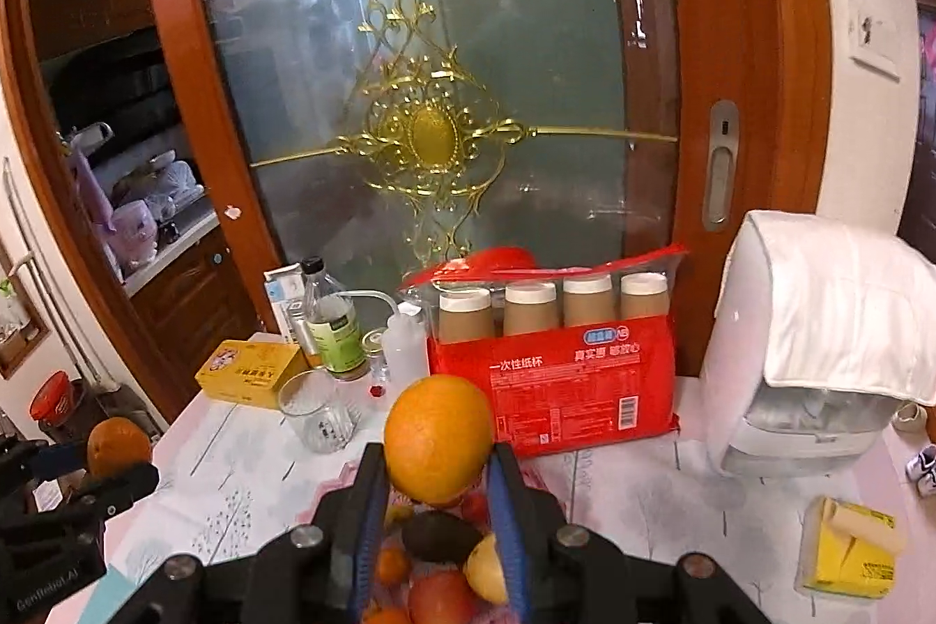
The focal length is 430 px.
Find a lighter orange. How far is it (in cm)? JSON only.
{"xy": [438, 436], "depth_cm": 10.8}
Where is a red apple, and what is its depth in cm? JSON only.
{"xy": [441, 602], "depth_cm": 31.9}
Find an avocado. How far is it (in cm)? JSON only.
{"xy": [439, 536], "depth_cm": 38.4}
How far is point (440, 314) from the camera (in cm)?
44.8
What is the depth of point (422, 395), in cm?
11.6
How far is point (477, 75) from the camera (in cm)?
42.1
